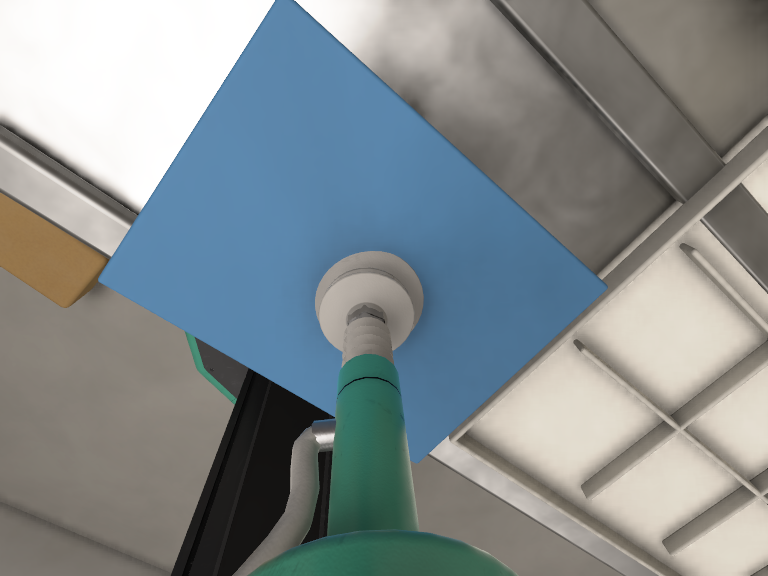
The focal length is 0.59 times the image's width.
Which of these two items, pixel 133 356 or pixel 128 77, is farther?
pixel 133 356

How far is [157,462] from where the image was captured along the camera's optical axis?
144.0cm

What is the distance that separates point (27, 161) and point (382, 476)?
26.1 centimetres

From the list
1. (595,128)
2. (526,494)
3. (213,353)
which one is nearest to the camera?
(595,128)

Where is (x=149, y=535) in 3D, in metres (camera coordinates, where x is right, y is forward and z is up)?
(-0.797, 1.570, -0.841)

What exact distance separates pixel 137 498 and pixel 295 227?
1689 mm

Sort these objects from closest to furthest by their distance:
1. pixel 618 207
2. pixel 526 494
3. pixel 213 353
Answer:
1. pixel 618 207
2. pixel 526 494
3. pixel 213 353

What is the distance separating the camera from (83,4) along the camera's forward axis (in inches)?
8.94

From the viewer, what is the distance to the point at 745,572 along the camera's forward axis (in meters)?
0.426

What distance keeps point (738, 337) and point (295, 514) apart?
345 mm

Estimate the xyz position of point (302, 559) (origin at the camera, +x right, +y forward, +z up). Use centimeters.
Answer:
(-1.1, 6.0, -3.5)

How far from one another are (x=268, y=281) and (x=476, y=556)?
13.2 cm

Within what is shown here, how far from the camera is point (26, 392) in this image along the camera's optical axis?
1.310 metres

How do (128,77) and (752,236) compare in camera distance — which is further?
(752,236)

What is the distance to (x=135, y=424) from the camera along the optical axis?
1.376 m

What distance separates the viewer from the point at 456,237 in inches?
6.84

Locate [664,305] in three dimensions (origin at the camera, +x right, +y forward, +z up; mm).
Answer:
(184, 303, -12)

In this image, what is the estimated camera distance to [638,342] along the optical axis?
314 mm

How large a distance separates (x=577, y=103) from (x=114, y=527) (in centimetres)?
187.0

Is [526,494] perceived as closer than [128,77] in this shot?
No

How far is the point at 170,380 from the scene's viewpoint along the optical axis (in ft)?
4.325

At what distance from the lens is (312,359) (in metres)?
0.192

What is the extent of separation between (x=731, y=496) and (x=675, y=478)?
54mm
